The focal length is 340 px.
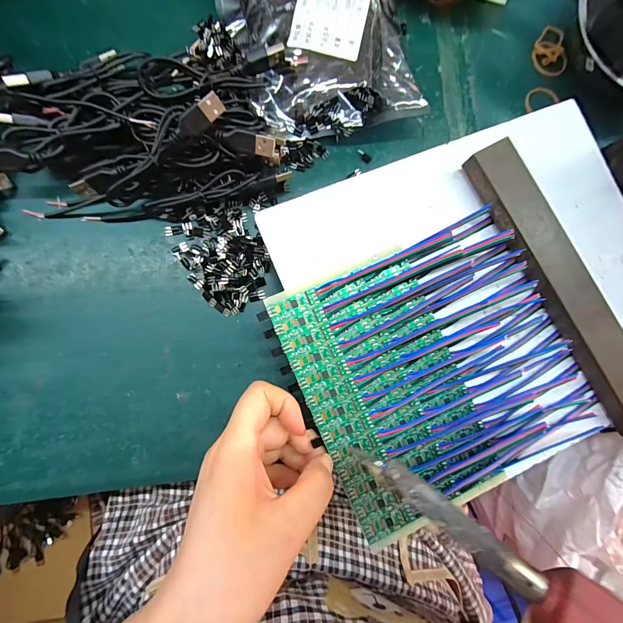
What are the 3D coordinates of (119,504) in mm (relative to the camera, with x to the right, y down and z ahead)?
(-186, 186, 325)

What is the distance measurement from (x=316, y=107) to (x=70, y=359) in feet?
0.82

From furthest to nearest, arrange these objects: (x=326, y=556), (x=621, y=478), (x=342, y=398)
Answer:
(x=621, y=478)
(x=326, y=556)
(x=342, y=398)

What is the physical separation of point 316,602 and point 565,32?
470 millimetres

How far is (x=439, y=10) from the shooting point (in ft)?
0.92

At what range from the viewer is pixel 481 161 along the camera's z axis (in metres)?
0.22

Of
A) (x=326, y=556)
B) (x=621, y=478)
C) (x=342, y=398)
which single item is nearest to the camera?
(x=342, y=398)

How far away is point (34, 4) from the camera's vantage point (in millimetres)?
249

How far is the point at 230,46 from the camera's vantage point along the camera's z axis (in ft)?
0.80

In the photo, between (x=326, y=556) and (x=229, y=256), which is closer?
(x=229, y=256)

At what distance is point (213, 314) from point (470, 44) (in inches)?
12.11

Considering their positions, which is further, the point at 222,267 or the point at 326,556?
the point at 326,556

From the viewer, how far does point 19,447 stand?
0.22 m

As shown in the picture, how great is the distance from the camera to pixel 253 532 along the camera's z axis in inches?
5.98

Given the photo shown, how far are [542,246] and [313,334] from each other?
156 mm

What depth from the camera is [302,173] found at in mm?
258

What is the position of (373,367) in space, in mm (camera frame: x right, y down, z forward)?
(39, 35, 213)

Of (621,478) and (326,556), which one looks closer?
(326,556)

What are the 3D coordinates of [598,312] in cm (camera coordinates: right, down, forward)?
(18.5, 0.1, 21.6)

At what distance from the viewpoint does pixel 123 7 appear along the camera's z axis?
0.26 meters

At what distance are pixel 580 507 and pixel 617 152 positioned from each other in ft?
1.80

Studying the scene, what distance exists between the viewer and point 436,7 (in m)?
0.28

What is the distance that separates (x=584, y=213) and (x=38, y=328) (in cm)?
38.9
